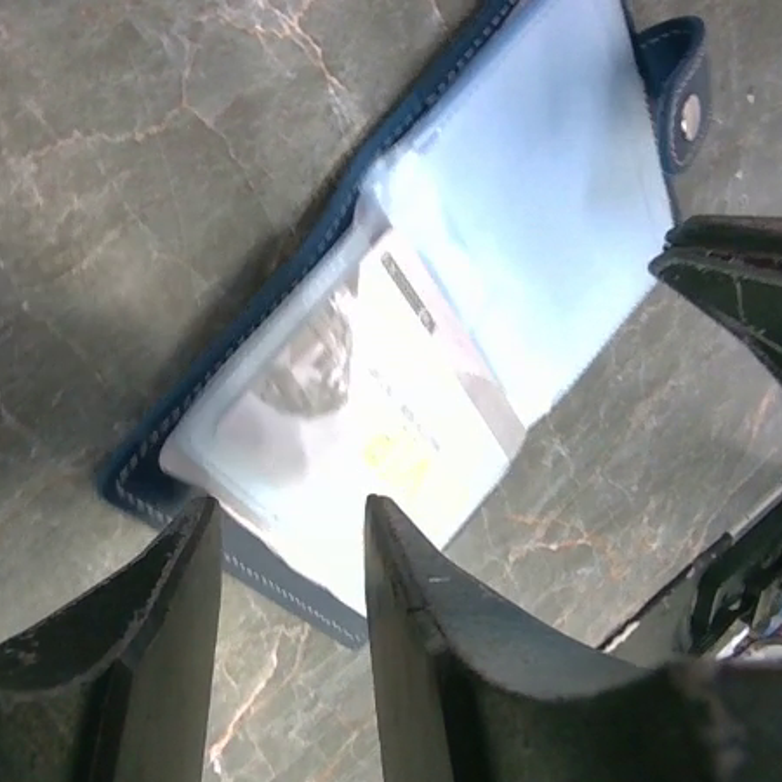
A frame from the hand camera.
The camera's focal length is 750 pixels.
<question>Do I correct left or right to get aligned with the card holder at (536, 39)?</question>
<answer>Right</answer>
